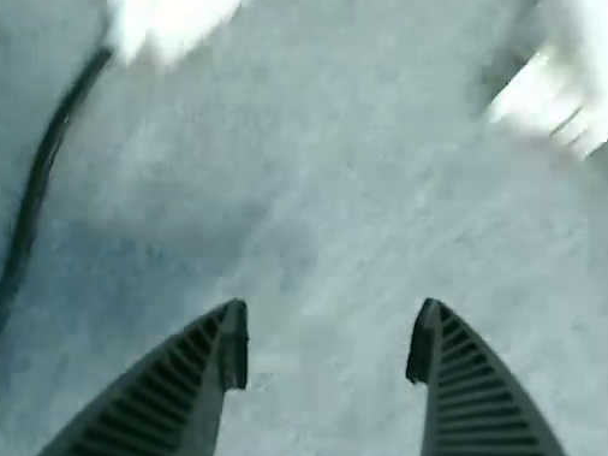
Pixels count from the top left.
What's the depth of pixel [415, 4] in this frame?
The depth is 211 mm.

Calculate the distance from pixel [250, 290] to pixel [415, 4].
They're about 128 mm apart.

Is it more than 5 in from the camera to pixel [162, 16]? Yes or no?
Yes

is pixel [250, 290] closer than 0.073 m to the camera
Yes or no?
No

